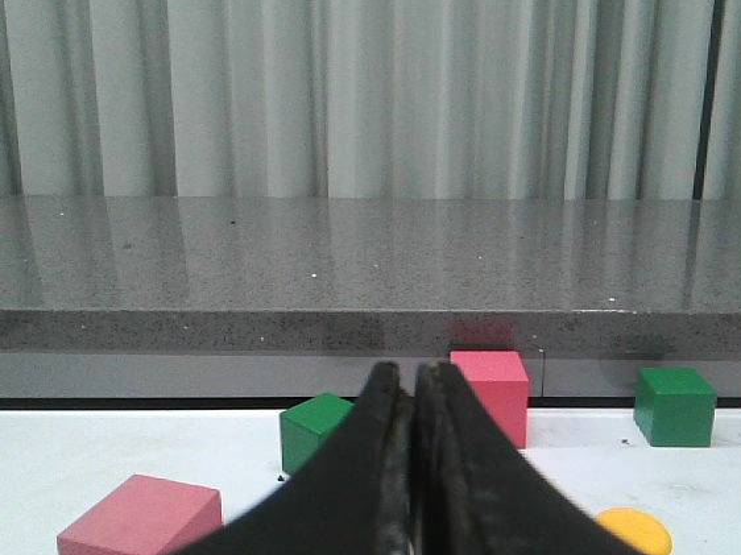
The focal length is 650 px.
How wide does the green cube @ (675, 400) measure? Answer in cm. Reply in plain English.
The green cube @ (675, 400) has a width of 6.3 cm.
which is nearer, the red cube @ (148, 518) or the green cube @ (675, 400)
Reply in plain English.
Comparing the red cube @ (148, 518) with the green cube @ (675, 400), the nearer to the camera is the red cube.
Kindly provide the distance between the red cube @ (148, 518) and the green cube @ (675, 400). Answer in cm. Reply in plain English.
Between the red cube @ (148, 518) and the green cube @ (675, 400), the distance is 38.9 cm.
